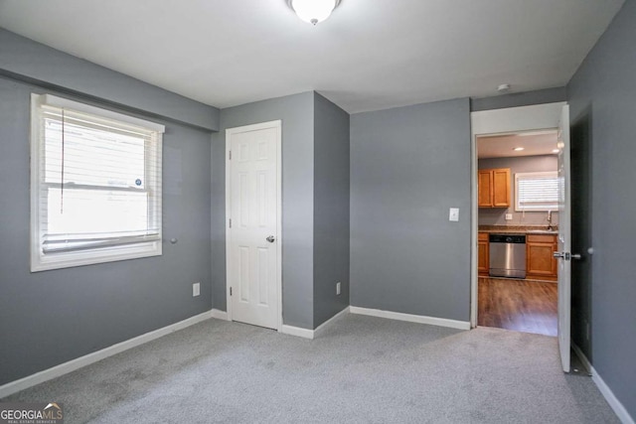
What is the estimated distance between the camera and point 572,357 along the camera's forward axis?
2658mm

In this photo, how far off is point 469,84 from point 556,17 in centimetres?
107

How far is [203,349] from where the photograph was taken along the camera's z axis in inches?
112

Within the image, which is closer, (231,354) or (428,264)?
(231,354)

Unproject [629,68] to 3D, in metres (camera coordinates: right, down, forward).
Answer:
(1.73, -0.80, 1.78)

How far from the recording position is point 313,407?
6.57 feet

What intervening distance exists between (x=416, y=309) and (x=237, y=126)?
2.85 meters

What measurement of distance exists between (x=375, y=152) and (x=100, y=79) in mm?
2729

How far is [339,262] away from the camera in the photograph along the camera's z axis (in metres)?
3.70

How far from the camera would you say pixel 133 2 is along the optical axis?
1793 millimetres

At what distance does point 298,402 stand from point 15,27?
2961 millimetres

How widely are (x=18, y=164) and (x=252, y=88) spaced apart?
1.88 metres

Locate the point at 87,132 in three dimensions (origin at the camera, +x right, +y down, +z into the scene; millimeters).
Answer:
(-1870, -646, 2615)

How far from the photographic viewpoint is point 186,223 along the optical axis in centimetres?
346

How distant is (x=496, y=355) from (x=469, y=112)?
91.9 inches

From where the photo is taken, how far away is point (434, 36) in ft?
6.99

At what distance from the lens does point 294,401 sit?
6.77ft

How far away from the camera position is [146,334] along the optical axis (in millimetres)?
2994

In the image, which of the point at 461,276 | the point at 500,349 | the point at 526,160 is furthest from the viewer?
the point at 526,160

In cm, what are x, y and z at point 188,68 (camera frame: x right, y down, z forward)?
(-105, -117, 262)

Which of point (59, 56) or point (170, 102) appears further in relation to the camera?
point (170, 102)

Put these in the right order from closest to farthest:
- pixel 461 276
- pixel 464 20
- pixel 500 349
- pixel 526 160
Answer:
pixel 464 20, pixel 500 349, pixel 461 276, pixel 526 160

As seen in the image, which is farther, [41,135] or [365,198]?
[365,198]
